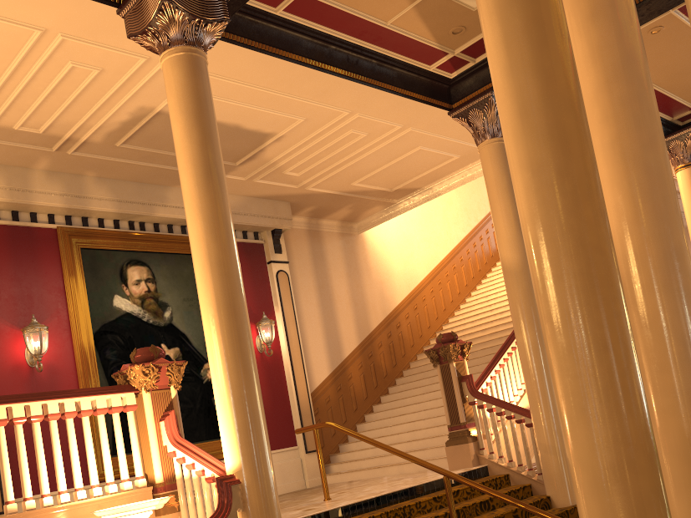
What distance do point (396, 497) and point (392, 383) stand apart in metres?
6.37

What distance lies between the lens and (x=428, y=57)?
853 cm

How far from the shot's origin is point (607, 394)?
271 centimetres

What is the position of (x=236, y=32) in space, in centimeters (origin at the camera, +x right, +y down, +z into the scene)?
(-101, -202, 705)

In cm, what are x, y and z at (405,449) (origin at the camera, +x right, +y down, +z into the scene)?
(98, 297, 1110)

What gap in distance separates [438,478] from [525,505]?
2067 mm

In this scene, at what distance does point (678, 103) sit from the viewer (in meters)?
11.1

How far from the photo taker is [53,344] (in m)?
9.57

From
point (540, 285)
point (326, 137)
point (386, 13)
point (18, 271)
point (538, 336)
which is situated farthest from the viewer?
point (326, 137)

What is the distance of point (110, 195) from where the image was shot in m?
10.4

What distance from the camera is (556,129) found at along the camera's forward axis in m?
2.97

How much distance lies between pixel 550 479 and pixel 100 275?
6.61 metres

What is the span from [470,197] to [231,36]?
11419 millimetres

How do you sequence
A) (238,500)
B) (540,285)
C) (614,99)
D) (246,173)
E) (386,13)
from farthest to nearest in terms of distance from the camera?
(246,173)
(386,13)
(238,500)
(614,99)
(540,285)

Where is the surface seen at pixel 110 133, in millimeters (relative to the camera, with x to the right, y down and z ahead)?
(-2818, -1466, 9218)

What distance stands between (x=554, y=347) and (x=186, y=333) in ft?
28.6

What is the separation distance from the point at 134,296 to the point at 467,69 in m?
5.44

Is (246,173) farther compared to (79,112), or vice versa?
(246,173)

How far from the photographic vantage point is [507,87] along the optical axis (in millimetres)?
3106

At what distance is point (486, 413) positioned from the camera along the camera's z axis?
374 inches

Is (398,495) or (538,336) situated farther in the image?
(538,336)

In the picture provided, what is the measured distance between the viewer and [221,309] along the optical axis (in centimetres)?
551

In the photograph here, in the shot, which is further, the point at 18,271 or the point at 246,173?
the point at 246,173
